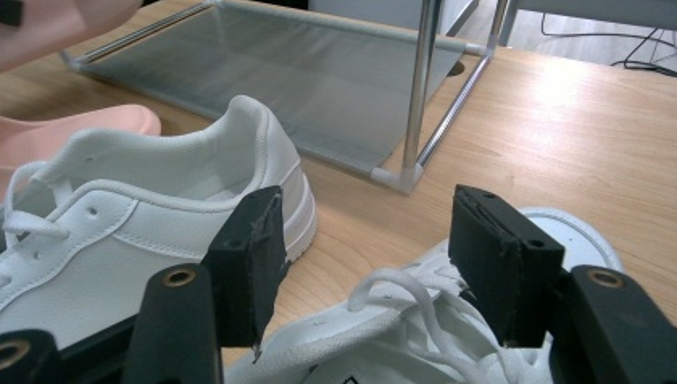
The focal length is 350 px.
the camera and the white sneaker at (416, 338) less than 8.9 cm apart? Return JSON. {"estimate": false}
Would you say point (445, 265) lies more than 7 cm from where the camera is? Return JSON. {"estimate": true}
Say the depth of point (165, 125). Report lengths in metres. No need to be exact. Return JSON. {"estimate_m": 0.37}
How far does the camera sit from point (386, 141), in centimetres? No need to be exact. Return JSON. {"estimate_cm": 32}
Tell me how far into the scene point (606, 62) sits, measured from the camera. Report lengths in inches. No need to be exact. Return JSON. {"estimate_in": 64}
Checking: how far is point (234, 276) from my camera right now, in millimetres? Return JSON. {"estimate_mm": 72}
